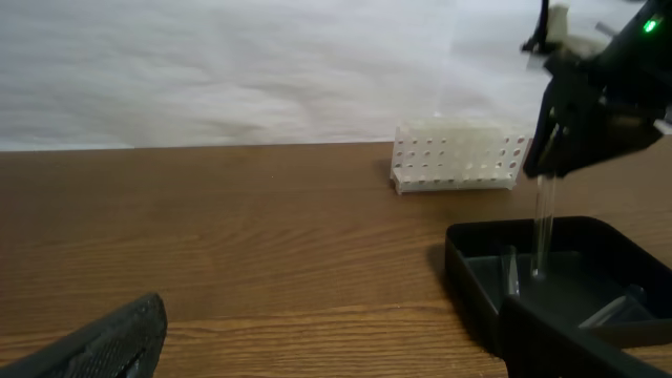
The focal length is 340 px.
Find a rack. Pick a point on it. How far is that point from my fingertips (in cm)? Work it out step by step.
Where the fingertips would meet: pixel (329, 315), depth ≈ 9.7 cm
Rack: pixel (459, 158), depth ≈ 46.3 cm
Forward = object depth − fingertip depth = 46.3 − 9.7 = 36.6 cm
Right of the fingertips ≈ 17.7 cm
Down from the fingertips ≈ -8.0 cm
Total distance = √(forward² + right² + down²) = √(36.6² + 17.7² + (-8.0)²) = 41.4 cm
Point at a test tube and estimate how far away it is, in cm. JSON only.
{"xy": [543, 225], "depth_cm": 35.5}
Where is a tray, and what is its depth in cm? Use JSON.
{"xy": [473, 284], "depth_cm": 29.1}
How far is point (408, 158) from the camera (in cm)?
45.7
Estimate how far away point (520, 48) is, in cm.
58.8
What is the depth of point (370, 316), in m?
0.301
